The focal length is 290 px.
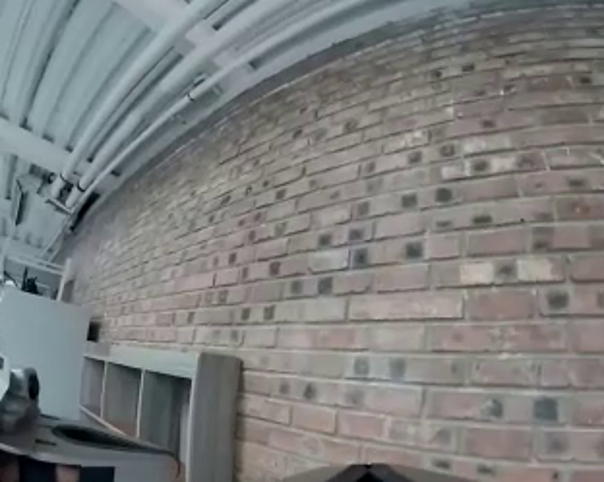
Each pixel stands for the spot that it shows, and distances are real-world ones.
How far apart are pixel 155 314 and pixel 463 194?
3.637 ft

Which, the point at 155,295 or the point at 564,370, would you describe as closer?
the point at 564,370

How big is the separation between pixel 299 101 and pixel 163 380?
1.012 m

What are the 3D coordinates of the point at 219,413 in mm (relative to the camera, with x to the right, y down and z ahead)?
(-210, 387, 612)

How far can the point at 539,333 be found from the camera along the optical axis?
351 mm

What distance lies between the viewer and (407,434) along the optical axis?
0.403m

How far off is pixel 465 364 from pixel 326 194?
20.98 inches

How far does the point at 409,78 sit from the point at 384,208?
45.1cm

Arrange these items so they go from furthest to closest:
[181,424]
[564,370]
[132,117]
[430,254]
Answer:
[132,117], [181,424], [430,254], [564,370]

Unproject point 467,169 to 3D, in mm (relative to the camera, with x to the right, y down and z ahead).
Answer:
(334, -166, 565)

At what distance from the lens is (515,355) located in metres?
0.360

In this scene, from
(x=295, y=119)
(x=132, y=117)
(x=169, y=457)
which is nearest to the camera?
(x=169, y=457)

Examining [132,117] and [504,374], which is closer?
[504,374]

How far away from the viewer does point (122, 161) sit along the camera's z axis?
2.095 metres

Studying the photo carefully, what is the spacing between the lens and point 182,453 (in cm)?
71.1

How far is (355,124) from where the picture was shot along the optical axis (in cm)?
83.7

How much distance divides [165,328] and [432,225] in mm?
943

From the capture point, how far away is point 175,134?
1.812m

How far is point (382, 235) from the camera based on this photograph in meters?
0.618

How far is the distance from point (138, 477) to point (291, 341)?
0.517 m

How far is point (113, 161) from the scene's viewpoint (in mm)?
1922

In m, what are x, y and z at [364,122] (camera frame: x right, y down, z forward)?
(0.163, -0.334, 0.818)
